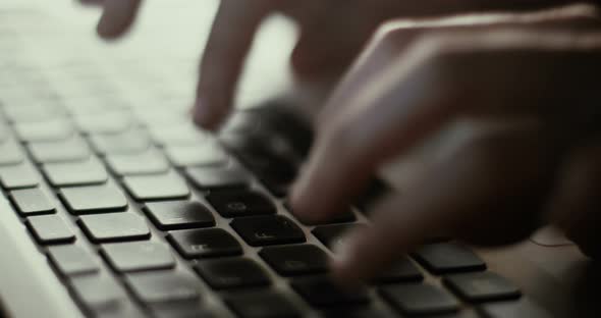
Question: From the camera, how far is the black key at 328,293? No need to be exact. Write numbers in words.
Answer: Twenty-five centimetres

